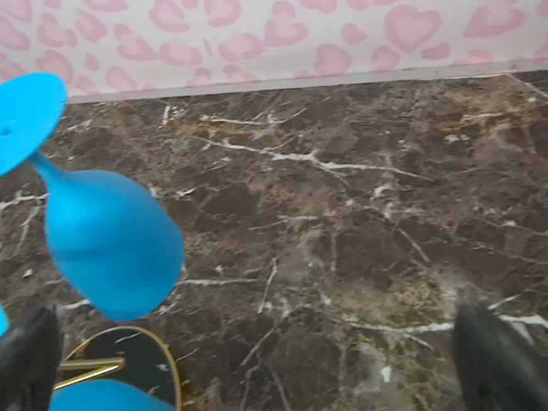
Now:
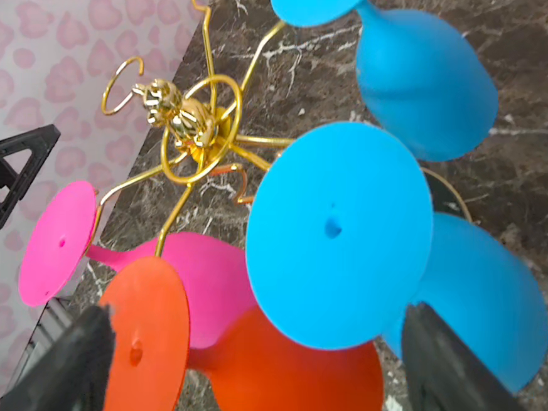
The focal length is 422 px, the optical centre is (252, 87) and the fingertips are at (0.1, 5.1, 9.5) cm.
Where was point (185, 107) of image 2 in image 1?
out of view
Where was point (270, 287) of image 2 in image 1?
out of view
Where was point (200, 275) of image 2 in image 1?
out of view
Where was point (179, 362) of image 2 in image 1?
out of view
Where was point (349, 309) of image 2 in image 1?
out of view
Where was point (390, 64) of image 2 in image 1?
[74, 225]
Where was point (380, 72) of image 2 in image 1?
[64, 232]
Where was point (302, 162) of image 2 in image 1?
out of view
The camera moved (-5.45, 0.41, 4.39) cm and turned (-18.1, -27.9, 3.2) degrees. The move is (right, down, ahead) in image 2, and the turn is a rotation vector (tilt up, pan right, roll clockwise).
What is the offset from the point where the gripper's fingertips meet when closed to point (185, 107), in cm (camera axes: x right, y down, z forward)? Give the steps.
In image 1: out of view, so can't triangulate
Depth ≈ 24.3 cm
Right of the camera = (x − centre x) × depth / focal length = (185 − 252) × 24.3 / 422 = -3.9 cm
Down from the camera = (y − centre y) × depth / focal length = (107 − 87) × 24.3 / 422 = 1.2 cm
Offset = (right, down, depth) − fingertips = (-3.9, 1.2, 24.3) − (0.1, 5.1, 9.5) = (-4.0, -3.9, 14.8) cm
Between the fingers? no
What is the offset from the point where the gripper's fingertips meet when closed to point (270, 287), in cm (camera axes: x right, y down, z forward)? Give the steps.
In image 1: out of view, so can't triangulate
Depth ≈ 15.9 cm
Right of the camera ≈ 0.7 cm
Down from the camera ≈ 7.1 cm
Offset = (right, down, depth) − fingertips = (0.7, 7.1, 15.9) − (0.1, 5.1, 9.5) = (0.6, 2.0, 6.4) cm
Between the fingers? no
